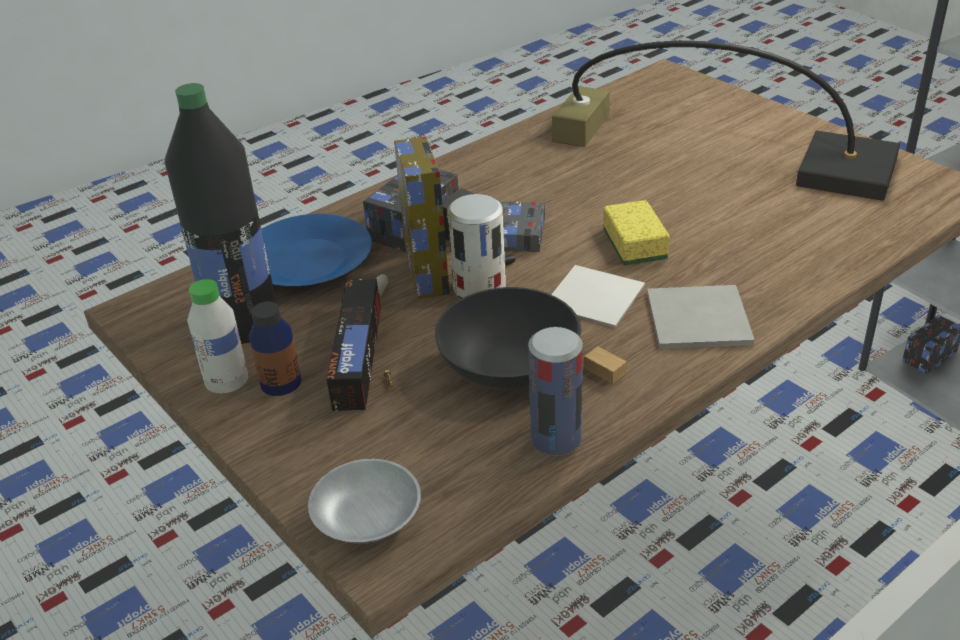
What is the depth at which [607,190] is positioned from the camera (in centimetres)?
152.1

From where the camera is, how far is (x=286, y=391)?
1.197m

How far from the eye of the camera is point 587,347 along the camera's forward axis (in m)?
1.240

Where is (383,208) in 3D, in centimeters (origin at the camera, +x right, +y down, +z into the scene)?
(-12.7, -14.7, 139.5)

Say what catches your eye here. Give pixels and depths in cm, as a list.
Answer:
- plate (314, 248): 143.0 cm
- box (354, 346): 118.7 cm

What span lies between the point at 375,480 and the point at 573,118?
29.55 inches

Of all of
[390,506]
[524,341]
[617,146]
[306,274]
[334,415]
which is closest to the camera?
[390,506]

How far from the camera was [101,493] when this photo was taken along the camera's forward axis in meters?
2.286

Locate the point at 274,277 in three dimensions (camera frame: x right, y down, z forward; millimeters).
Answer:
(-265, -55, 1370)

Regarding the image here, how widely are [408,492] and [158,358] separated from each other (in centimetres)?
39.7

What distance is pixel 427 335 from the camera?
50.11 inches

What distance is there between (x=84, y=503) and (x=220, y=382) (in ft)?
4.081

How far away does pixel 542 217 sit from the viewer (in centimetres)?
142.3

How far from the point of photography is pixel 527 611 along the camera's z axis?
1.987 meters

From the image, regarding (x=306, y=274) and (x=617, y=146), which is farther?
(x=617, y=146)

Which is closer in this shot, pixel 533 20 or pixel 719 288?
pixel 719 288

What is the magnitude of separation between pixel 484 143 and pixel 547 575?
0.874 m

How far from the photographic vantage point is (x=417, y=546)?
39.89 inches
